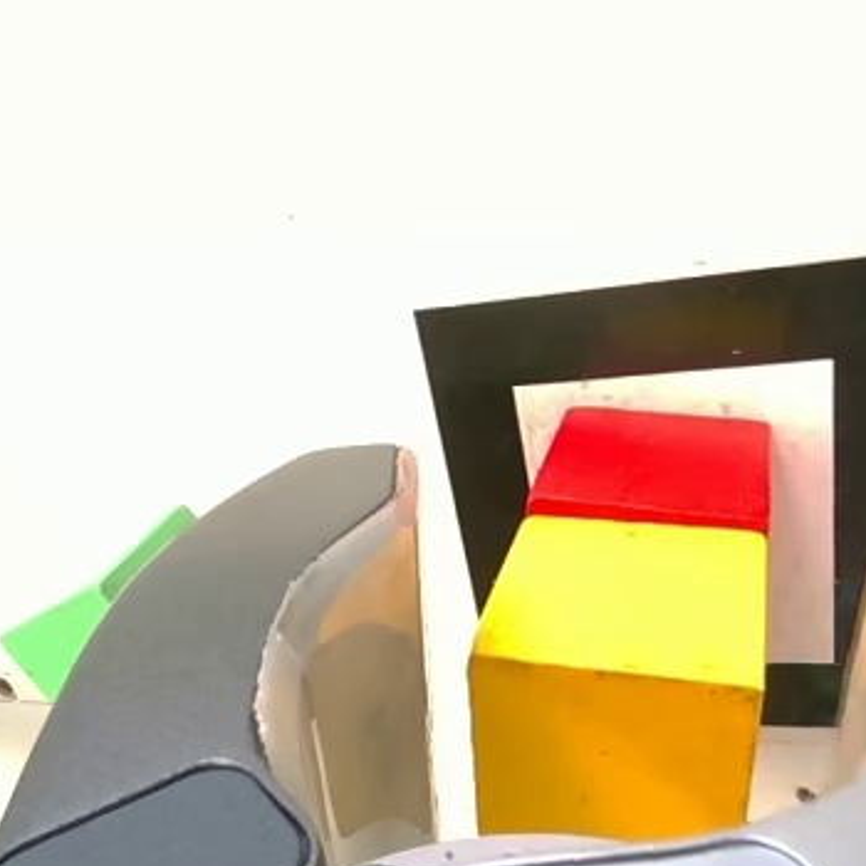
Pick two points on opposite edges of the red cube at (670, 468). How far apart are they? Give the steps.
True size ~ 4.0 cm
Endpoints: (546, 459), (770, 476)
Apparent size = sqrt((770 - 546)**2 + (476 - 459)**2) = 225 px
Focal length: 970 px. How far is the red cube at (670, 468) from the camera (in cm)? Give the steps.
Distance = focal length * true size / apparent size = 970 * 4.0 / 225 = 17.2 cm
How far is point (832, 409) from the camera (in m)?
0.181
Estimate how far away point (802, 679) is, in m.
0.214
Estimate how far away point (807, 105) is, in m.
0.158
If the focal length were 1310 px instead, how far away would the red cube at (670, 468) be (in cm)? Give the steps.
Distance = focal length * true size / apparent size = 1310 * 4.0 / 225 = 23.3 cm
